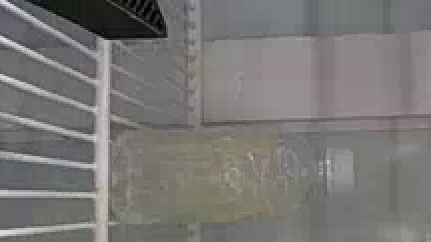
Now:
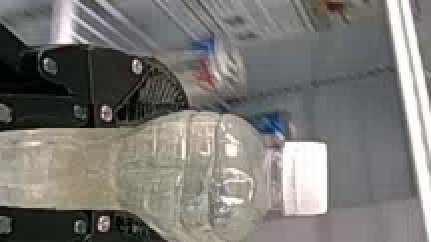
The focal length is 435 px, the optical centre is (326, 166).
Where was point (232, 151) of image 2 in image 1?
moved
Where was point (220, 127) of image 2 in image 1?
moved
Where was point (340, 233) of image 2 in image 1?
[347, 66]
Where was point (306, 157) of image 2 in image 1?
moved
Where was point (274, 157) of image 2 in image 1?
moved
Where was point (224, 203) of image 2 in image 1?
moved
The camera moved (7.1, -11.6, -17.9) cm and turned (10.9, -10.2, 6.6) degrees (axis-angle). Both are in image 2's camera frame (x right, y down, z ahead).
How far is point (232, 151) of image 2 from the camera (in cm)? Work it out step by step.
Same point in image 1: it moved, so can't triangulate
Depth by eye ≈ 15.5 cm
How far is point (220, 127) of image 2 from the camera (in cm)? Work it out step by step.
Same point in image 1: it moved, so can't triangulate
Depth by eye ≈ 15.6 cm
